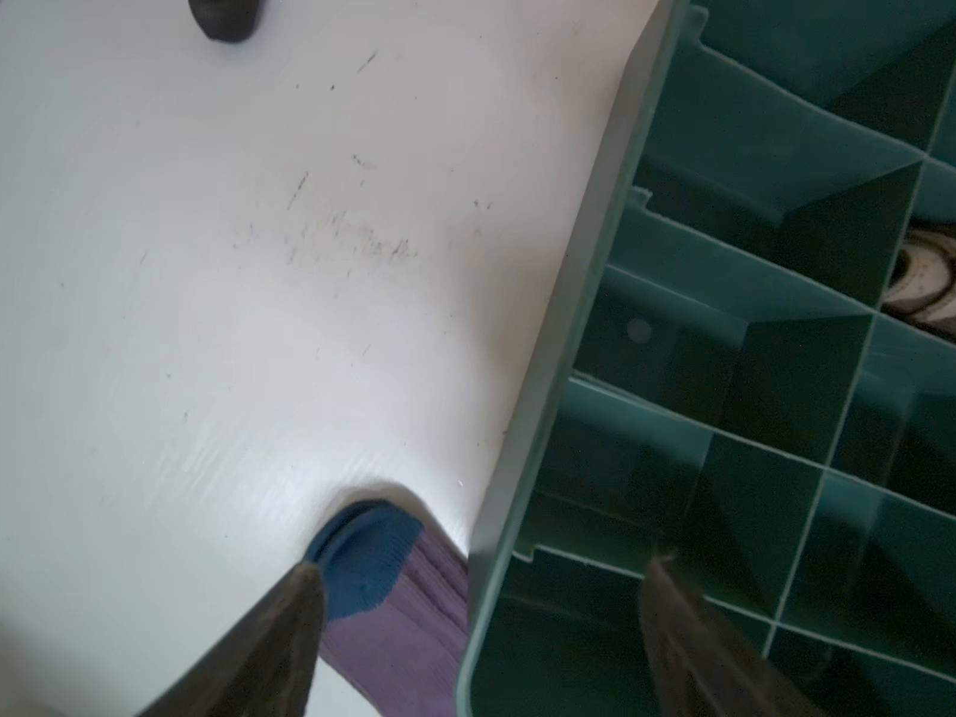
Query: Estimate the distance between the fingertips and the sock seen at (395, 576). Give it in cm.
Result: About 11.2 cm.
